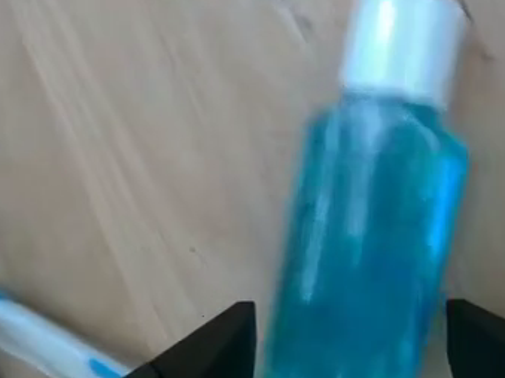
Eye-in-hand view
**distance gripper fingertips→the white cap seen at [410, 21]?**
2.5 in

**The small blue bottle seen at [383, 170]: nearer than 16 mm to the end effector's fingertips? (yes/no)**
no

